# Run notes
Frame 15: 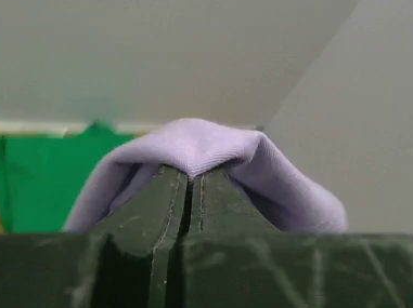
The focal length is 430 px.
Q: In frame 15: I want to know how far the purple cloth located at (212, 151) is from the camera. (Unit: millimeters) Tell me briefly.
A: Maybe 127 mm.
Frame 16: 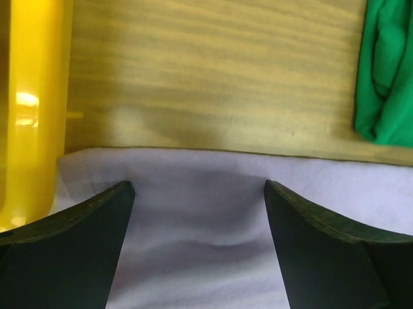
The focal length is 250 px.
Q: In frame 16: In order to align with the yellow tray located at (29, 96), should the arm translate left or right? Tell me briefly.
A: From what I can see, left.
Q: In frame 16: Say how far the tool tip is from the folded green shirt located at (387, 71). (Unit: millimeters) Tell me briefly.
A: It's 132 mm.
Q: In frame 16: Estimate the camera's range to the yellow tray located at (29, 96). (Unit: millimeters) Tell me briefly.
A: The camera is 82 mm from the yellow tray located at (29, 96).
